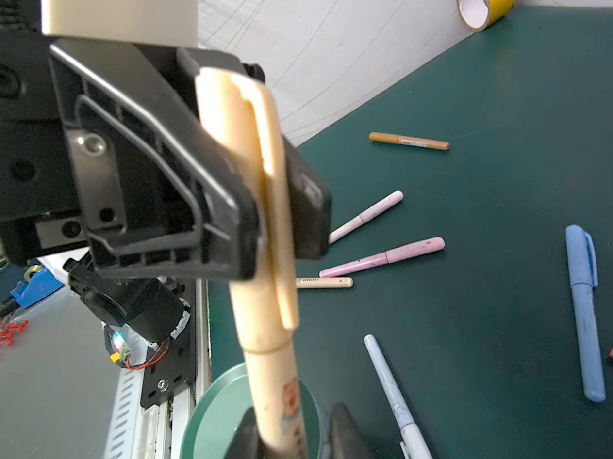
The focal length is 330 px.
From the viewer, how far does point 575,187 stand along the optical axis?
32.6 cm

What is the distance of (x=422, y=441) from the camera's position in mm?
229

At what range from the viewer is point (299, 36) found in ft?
1.995

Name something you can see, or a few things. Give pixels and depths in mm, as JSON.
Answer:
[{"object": "tan pen", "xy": [276, 398], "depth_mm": 69}]

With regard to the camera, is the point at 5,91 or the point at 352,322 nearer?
the point at 5,91

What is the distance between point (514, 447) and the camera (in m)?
0.214

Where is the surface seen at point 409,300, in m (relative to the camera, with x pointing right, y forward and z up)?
(0.100, 0.319, -0.065)

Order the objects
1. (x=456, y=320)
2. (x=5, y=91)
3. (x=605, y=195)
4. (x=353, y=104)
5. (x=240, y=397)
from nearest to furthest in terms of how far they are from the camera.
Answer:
(x=5, y=91) < (x=240, y=397) < (x=456, y=320) < (x=605, y=195) < (x=353, y=104)

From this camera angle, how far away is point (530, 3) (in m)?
0.641

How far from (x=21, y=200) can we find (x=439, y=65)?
0.682 metres

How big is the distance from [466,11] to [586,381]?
0.671 metres

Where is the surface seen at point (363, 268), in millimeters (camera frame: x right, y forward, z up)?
(64, 365, -40)

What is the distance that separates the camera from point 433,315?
30.0 cm

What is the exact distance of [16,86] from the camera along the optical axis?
0.277ft

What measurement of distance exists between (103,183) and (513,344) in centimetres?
28.8

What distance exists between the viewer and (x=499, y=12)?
2.010ft

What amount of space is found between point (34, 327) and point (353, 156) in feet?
2.291

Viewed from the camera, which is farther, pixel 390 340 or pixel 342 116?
pixel 342 116
